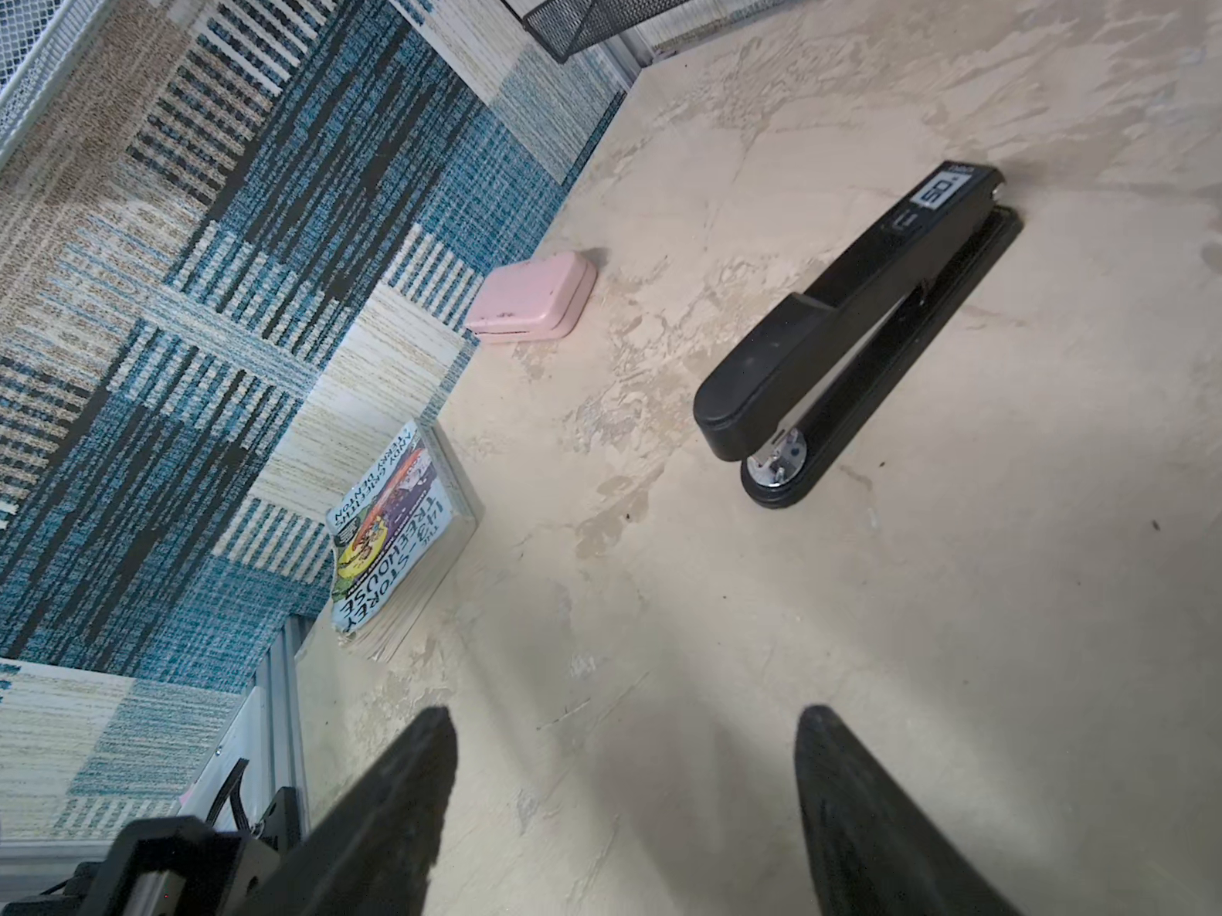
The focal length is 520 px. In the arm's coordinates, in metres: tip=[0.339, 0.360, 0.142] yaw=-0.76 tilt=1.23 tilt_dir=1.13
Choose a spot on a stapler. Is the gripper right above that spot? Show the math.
Stapler: at (790, 396)
Spot straight below the gripper: (869, 796)
Offset right in the picture ≈ 0.020 m, after correcting for the viewing angle (in raw pixels, the point is left of the landing spot)
Offset up in the picture ≈ 0.121 m
Picture right, in the arm's axes = (cos(yaw), sin(yaw)) = (cos(-0.76), sin(-0.76)) = (0.725, -0.689)
Picture up, in the arm's axes = (-sin(yaw), cos(yaw)) = (0.689, 0.725)
Move = offset right · picture right + offset up · picture up = 0.020 · (0.725, -0.689) + 0.121 · (0.689, 0.725) = (0.098, 0.074) m
New position = tip + move = (0.339, 0.360) + (0.098, 0.074) = (0.437, 0.434) m
Length of the move = √(0.098² + 0.074²) = 0.123 m
Lined up (within 0.02 m)? 0.123 ≥ 0.02, so no
